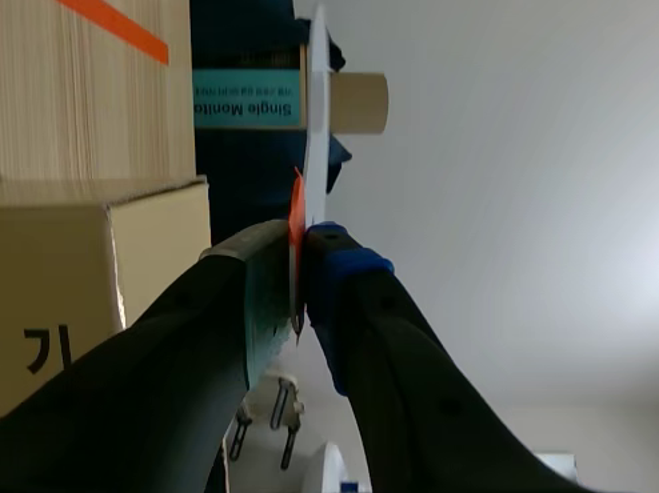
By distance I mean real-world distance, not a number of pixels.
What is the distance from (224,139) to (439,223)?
1.010 m

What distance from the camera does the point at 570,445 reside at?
248.1 centimetres

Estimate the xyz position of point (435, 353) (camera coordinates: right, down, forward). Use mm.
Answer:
(16, 16, 78)

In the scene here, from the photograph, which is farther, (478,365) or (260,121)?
(478,365)

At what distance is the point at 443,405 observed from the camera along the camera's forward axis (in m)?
0.068

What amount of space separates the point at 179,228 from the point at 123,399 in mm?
163

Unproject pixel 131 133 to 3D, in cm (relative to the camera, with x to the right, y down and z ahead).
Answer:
(-15.4, -8.8, 40.9)

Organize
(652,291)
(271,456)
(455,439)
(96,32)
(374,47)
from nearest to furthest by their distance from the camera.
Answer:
1. (455,439)
2. (96,32)
3. (374,47)
4. (652,291)
5. (271,456)

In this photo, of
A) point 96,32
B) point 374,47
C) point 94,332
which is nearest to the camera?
point 94,332

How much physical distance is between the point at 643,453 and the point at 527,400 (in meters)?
0.580

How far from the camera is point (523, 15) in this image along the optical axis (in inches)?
38.44

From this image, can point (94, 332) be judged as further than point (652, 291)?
No

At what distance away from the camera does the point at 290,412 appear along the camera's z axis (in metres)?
2.394

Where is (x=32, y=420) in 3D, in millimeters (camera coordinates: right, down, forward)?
(-35, 20, 63)

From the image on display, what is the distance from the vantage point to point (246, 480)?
8.801ft

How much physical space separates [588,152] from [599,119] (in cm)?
10.0

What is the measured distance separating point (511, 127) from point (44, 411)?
1.255 metres

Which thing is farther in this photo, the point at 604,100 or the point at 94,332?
the point at 604,100

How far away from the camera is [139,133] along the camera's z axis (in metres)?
0.421

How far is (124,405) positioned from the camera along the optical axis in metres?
0.067

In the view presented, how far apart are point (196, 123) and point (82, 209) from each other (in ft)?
1.522

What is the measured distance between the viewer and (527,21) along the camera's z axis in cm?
98.6

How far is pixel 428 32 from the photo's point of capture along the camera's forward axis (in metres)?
1.021
